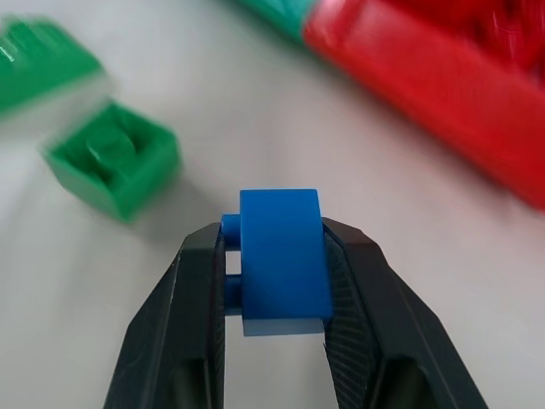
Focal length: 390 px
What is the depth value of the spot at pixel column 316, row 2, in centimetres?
15.7 cm.
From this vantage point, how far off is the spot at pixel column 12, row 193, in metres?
0.150 m.
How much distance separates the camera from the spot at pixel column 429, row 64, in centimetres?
14.0 cm.
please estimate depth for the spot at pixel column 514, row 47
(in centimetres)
13.6 cm.
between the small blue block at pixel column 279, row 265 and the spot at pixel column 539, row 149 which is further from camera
The spot at pixel column 539, row 149.
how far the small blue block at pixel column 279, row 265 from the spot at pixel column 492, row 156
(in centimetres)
9.0 cm.
